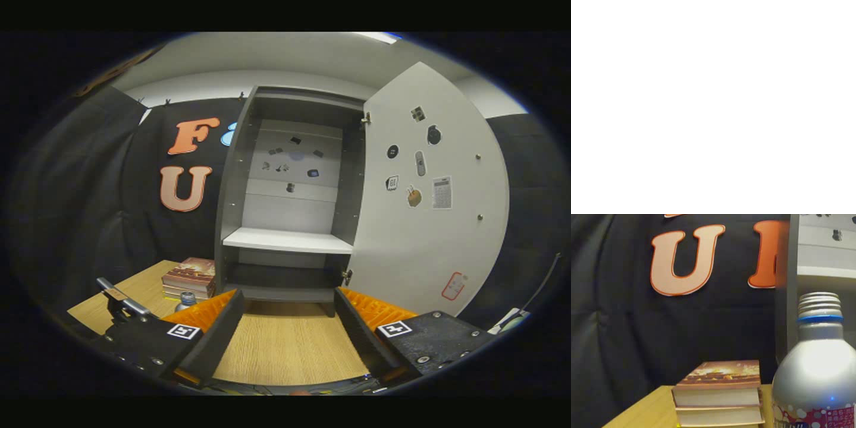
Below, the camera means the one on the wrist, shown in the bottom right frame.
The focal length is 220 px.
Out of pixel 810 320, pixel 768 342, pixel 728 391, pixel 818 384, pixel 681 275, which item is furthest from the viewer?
pixel 681 275

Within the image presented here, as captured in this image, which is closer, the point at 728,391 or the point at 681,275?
the point at 728,391

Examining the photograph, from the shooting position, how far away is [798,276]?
306 millimetres

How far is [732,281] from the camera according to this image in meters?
0.786

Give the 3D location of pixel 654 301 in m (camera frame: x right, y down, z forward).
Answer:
(-0.251, -0.088, 0.874)

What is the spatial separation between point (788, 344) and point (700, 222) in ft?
2.499

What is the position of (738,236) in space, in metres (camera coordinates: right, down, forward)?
(0.063, -0.369, 0.799)

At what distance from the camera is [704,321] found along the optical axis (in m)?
0.807

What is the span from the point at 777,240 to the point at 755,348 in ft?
1.524

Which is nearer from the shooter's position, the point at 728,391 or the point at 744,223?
the point at 728,391

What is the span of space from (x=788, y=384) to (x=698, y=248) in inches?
32.27

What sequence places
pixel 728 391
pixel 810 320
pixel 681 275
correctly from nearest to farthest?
pixel 810 320
pixel 728 391
pixel 681 275

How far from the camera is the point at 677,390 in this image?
0.390 metres

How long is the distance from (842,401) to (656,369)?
867 mm

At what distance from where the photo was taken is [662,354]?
86.4cm

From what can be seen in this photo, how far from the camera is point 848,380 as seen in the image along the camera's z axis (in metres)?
0.085

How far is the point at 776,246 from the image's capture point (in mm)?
746

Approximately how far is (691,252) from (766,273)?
0.324m

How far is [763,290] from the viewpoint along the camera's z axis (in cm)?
75.4

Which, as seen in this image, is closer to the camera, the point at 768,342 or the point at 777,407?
the point at 777,407

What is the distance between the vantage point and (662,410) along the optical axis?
0.562 m

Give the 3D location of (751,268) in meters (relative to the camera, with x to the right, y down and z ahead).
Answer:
(0.128, -0.217, 0.772)

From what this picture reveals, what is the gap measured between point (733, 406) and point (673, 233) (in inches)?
31.41
